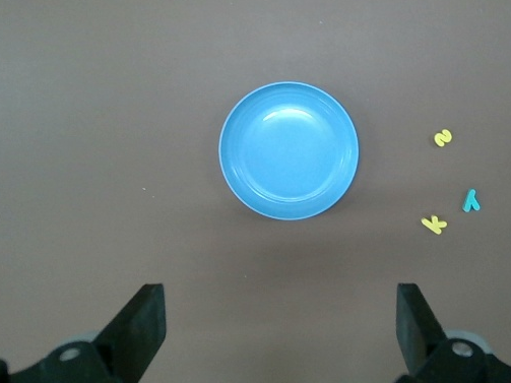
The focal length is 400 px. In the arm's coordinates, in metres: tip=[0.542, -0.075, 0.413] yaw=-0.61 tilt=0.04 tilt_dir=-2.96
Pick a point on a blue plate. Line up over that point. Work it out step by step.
Blue plate: at (289, 150)
Where the gripper would land: (307, 153)
Offset right in the image ≈ -0.027 m
Offset up in the image ≈ 0.004 m
Image right, in the arm's axes = (cos(yaw), sin(yaw)) = (cos(-0.61), sin(-0.61)) = (0.820, -0.573)
Image up, in the arm's axes = (-sin(yaw), cos(yaw)) = (0.573, 0.820)
Move = offset right * image right + offset up * image up = -0.027 * (0.820, -0.573) + 0.004 * (0.573, 0.820) = (-0.020, 0.019) m
New position = tip + move = (0.542, -0.075) + (-0.020, 0.019) = (0.522, -0.056) m
Distance to move = sqrt((-0.020)^2 + 0.019^2) = 0.028 m
Lined up to begin with (within 0.02 m)? 0.028 >= 0.02, so no
